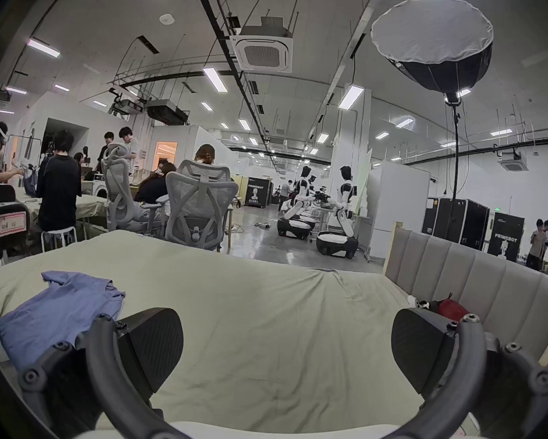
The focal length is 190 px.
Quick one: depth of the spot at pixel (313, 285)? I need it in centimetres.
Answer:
89.6 centimetres, roughly.
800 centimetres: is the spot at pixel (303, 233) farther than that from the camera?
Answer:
No.
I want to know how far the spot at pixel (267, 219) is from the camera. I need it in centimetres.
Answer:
Roughly 559.4 centimetres.
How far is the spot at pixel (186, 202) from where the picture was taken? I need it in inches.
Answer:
That's 47.4 inches.
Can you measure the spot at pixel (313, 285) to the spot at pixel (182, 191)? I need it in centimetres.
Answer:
It's about 98.8 centimetres.
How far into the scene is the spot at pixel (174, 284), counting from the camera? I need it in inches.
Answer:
About 27.5 inches from the camera.
